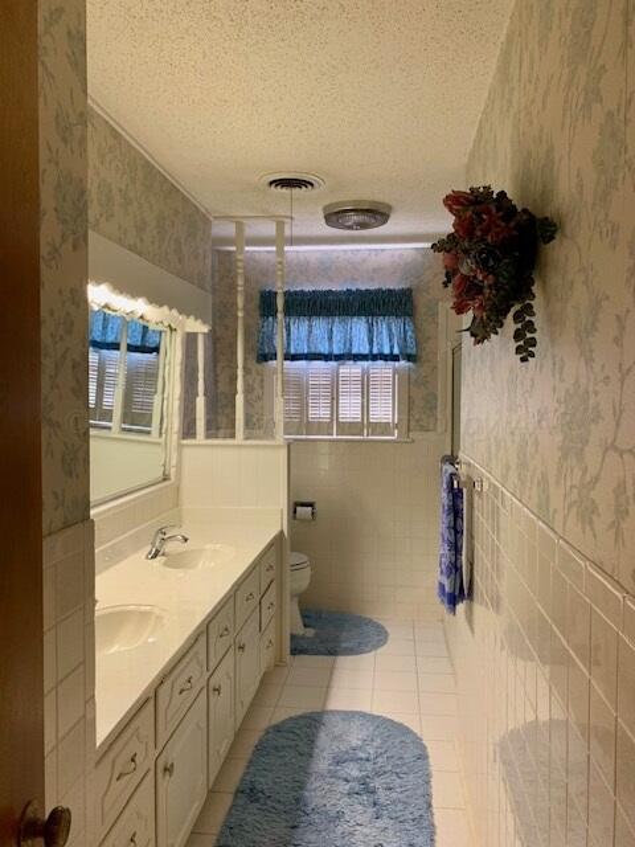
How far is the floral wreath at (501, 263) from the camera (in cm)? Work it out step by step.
Opposite edges: (479, 186), (478, 345)
Real size: about 34.2 cm
Size in the image = sqrt((479 - 478)^2 + (345 - 186)^2) = 159 px
Focal length: about 620 px
Distance from the camera = focal length * real size / size in the image = 620 * 34.2 / 159 = 133.4 cm
